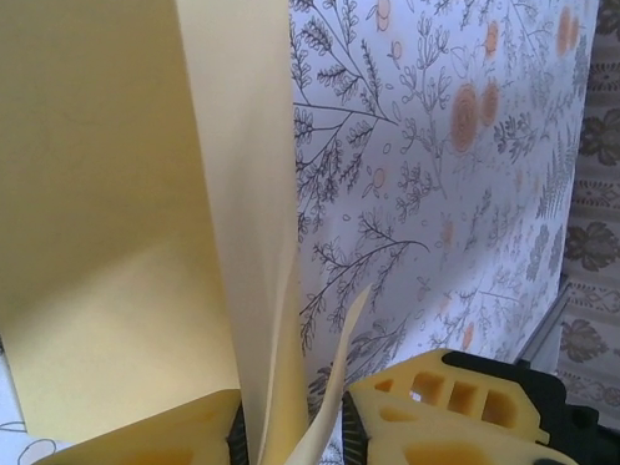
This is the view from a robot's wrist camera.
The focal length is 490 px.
What's the as-the-crow-flies distance from the yellow paper seen at 99,183 to point 383,190 (mm)? Roughly is fine.
About 139 mm apart.
What's the as-the-crow-flies distance from point 487,316 to point 584,218 (mm)? Roughly is fine.
About 340 mm apart.
What's the as-the-crow-flies distance from point 303,0 to point 208,378 (mm)? Roughly is fine.
About 123 mm apart.
